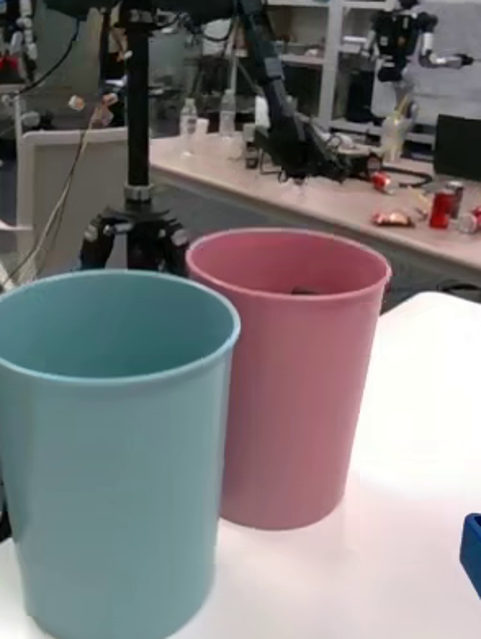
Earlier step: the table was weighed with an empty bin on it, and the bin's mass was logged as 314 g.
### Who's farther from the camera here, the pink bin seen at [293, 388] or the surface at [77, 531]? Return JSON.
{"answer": "pink bin seen at [293, 388]"}

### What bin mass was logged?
314 g

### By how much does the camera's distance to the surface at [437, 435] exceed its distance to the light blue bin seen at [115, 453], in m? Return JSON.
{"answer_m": 0.344}

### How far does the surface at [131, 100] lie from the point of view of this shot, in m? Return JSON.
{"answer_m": 0.924}

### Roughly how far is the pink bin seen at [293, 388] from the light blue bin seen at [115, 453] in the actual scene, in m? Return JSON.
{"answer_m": 0.172}

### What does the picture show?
Two open bins, one light blue and one pink, stand on a white table in a robotics lab, with robot arms and a cluttered desk behind them.

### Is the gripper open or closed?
Can't tell; the camera's gripper isn't clearly in view.

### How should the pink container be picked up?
Grip it gently by the rim and keep it upright so that nothing inside spills out.

